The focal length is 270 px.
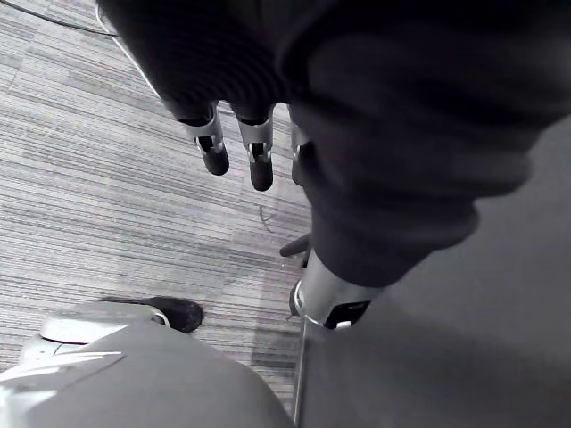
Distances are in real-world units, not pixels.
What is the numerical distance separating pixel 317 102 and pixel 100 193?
1.944ft

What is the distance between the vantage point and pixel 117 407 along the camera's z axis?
11.1 centimetres

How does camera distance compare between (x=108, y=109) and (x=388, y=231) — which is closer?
(x=388, y=231)

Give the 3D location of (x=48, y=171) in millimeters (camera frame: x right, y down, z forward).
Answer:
(-452, -96, 500)

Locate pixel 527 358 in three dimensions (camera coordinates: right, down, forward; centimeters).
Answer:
(13.2, 7.6, 15.0)

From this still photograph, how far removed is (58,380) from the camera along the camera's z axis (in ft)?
0.405

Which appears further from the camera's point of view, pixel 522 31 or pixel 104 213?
pixel 104 213

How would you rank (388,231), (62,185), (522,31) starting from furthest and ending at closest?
(62,185) → (388,231) → (522,31)

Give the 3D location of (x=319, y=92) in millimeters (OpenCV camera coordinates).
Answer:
(6, -30, 63)

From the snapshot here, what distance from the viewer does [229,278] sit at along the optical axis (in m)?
0.574

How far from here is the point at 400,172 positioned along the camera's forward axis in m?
0.061

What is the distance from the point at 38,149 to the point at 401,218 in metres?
0.673

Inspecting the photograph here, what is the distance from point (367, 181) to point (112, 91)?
68.1 cm

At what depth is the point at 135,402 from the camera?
4.53 inches

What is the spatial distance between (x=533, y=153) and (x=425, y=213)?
16.1 cm

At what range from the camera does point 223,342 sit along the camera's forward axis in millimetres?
548

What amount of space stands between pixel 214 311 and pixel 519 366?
505mm

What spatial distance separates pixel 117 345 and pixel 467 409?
0.230 meters

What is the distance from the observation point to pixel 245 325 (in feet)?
1.869

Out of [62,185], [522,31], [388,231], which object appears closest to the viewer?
[522,31]

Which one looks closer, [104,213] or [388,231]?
[388,231]

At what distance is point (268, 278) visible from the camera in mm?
603

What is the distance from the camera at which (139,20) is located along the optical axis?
2.51 inches
